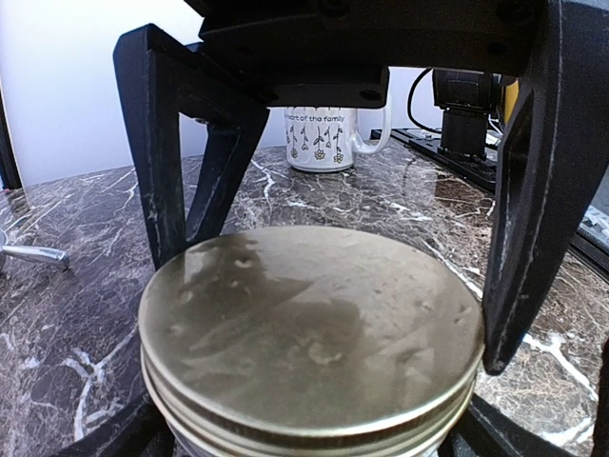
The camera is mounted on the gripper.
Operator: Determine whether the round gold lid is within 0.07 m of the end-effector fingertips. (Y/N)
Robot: Y
